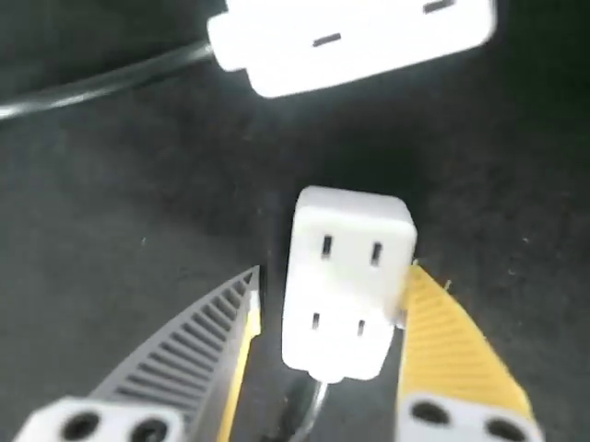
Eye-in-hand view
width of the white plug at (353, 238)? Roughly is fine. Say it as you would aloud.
three centimetres
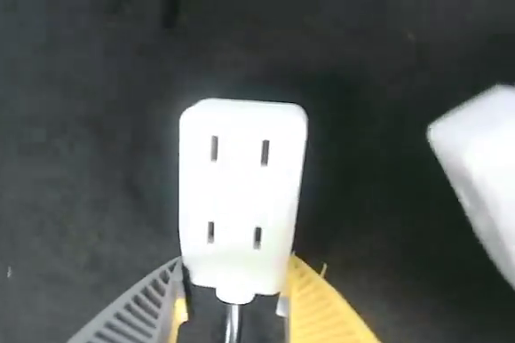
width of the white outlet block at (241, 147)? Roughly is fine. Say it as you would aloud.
three centimetres
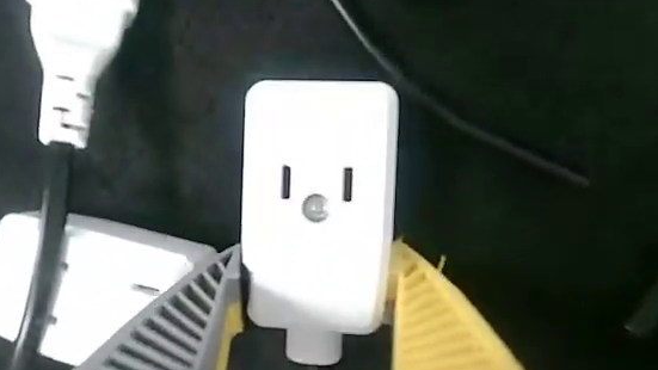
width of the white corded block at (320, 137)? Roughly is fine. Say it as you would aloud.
three centimetres
